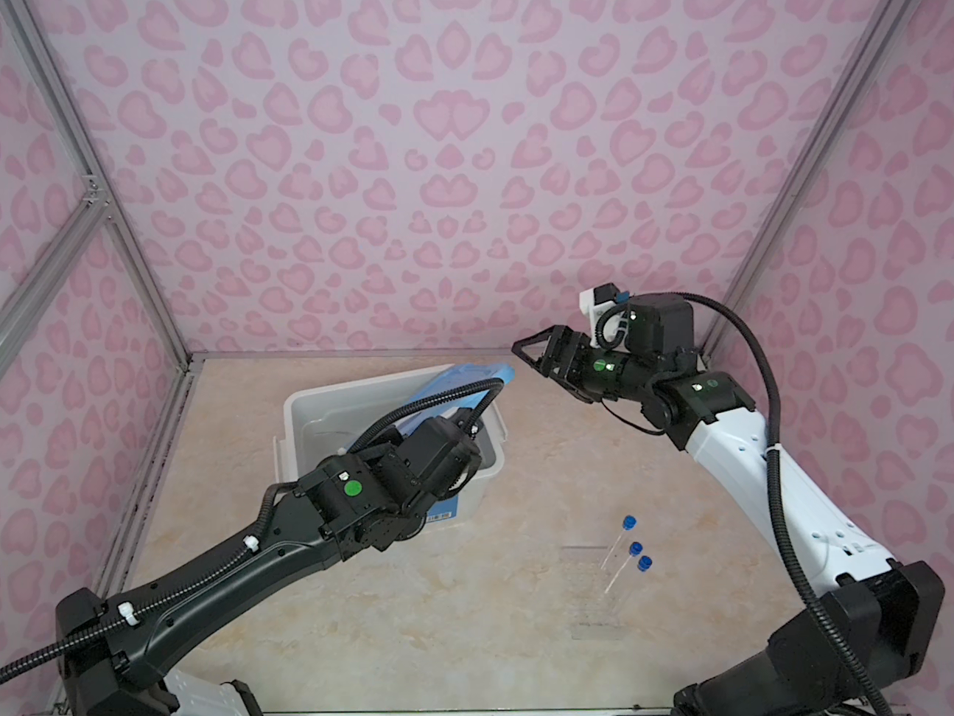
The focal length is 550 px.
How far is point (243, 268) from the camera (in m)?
1.100
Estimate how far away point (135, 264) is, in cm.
105.1
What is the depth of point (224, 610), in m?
0.437
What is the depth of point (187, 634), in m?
0.423
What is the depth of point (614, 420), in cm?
67.4
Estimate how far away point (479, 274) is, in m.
1.116
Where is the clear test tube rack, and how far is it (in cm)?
(608, 619), 85.8 cm
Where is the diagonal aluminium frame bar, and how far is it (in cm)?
(18, 313), 73.7 cm
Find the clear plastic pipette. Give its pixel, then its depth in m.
(393, 563), 0.923 m
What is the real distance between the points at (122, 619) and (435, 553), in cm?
58.7
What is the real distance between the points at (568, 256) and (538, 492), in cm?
46.4
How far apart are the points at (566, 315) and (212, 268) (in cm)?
74.5
